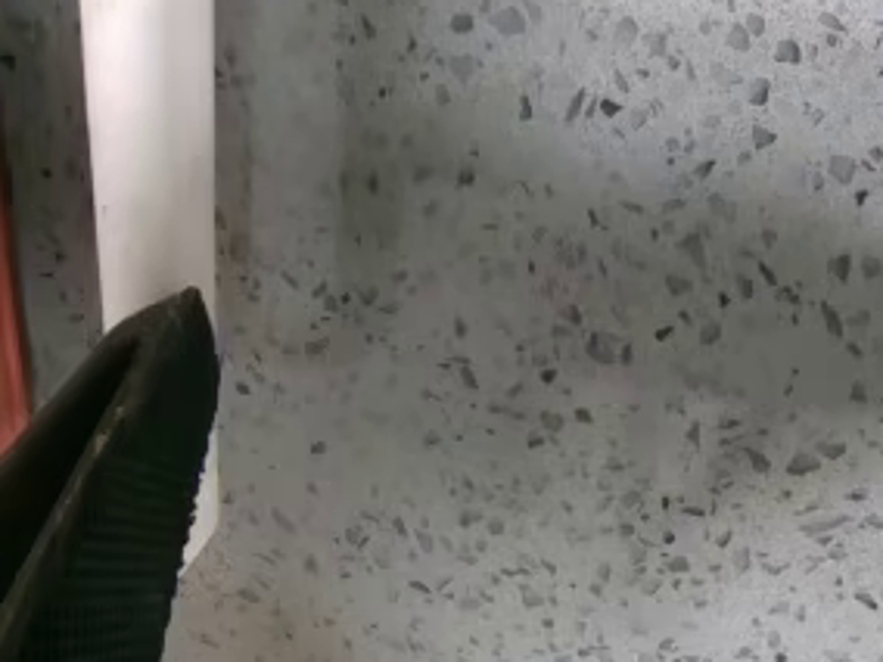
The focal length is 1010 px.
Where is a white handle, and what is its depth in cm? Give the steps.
Pixel: (141, 60)
Edge pixels: (86, 67), (213, 61)
Size in the image = sqrt((213 - 86)^2 + (67 - 61)^2) = 127 px
True size: about 1.7 cm
Depth = focal length * true size / size in the image = 1010 * 1.7 / 127 = 13.5 cm
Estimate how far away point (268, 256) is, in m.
0.17
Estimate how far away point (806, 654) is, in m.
0.17
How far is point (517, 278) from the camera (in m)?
0.15
